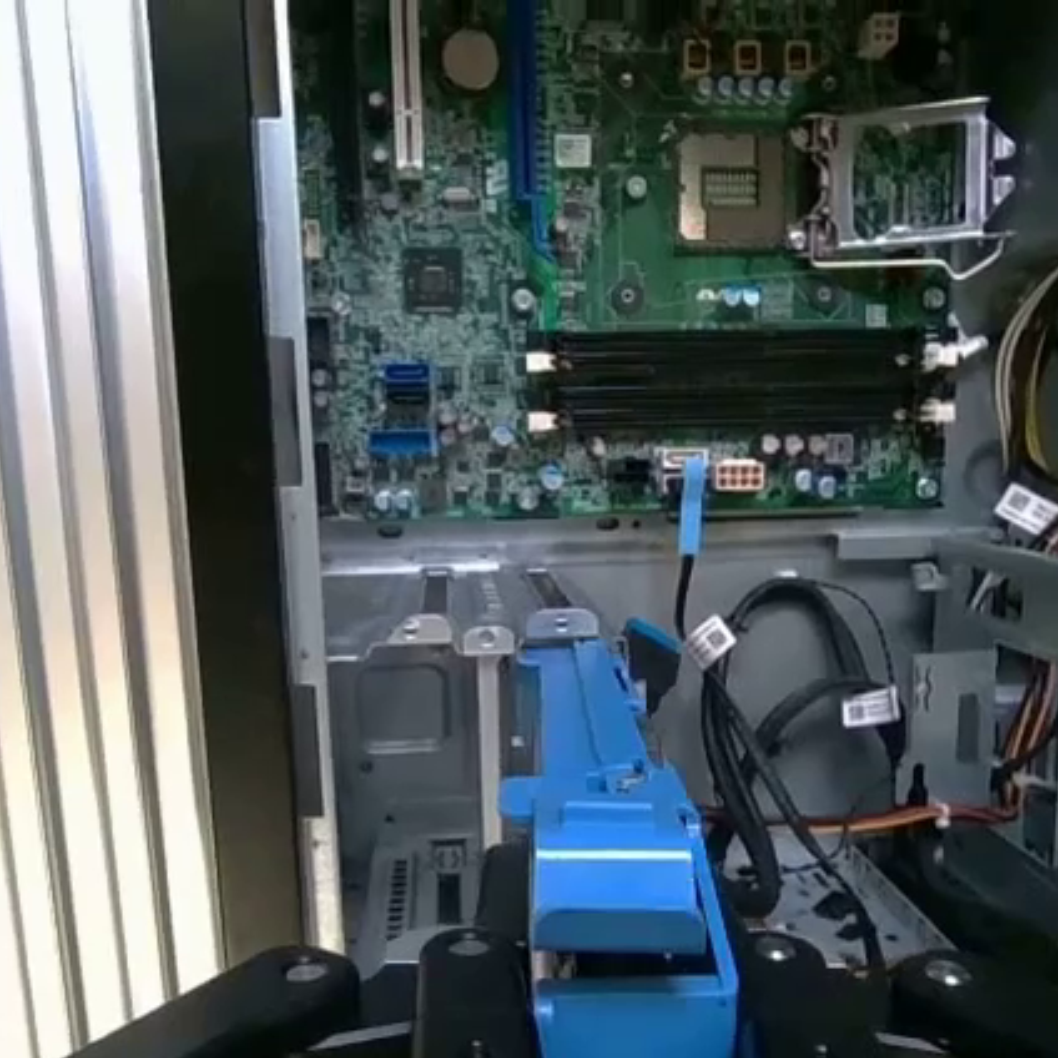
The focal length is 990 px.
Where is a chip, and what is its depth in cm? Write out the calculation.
Position in the image: (435, 288)
Edges: (432, 248), (432, 313)
Size in pixels = 313 - 248 = 65 px
Actual size ≈ 2.3 cm
Depth = focal length · actual size / size in pixels = 990 · 2.3 / 65 = 35.0 cm
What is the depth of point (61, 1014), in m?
0.409
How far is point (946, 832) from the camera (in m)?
0.371
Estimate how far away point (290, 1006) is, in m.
0.101
